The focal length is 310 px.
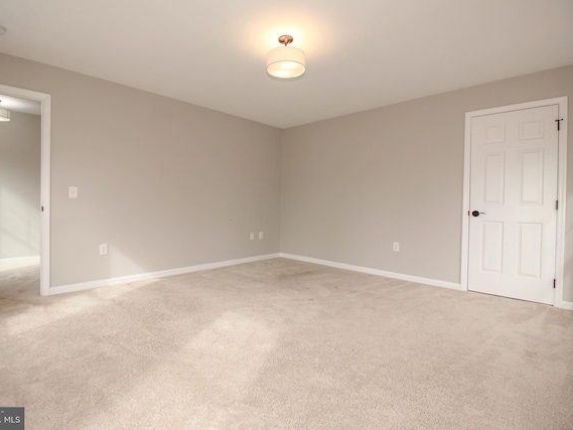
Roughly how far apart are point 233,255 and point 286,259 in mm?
995

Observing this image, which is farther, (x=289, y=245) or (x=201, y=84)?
(x=289, y=245)

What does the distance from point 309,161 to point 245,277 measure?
2.28 metres

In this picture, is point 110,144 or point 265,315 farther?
point 110,144

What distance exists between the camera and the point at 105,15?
2303mm

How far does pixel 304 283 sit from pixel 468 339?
1926 millimetres

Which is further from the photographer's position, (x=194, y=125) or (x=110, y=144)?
(x=194, y=125)

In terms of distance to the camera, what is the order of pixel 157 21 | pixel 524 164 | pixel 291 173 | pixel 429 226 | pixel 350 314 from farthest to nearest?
1. pixel 291 173
2. pixel 429 226
3. pixel 524 164
4. pixel 350 314
5. pixel 157 21

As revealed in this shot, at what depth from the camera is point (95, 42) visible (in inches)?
106

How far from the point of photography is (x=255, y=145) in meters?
5.29

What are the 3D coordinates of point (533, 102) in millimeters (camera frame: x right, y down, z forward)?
(2508, -1148, 3287)

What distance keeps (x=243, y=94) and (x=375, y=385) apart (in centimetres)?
347

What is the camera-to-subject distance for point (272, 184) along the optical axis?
562 centimetres

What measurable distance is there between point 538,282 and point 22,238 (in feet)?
23.3

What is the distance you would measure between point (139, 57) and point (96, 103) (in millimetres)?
909

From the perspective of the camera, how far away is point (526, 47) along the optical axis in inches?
109

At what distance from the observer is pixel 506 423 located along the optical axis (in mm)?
1453

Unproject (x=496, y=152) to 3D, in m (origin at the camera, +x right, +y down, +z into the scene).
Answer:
(2.30, -0.68, 3.52)

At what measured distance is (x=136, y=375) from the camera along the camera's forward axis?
5.79 feet

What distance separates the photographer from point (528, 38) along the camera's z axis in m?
2.63

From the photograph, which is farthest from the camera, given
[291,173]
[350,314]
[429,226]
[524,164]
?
[291,173]

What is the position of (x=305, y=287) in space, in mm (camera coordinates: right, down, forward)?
(223, 860, 3743)

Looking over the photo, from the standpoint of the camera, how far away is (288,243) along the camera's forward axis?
18.6ft
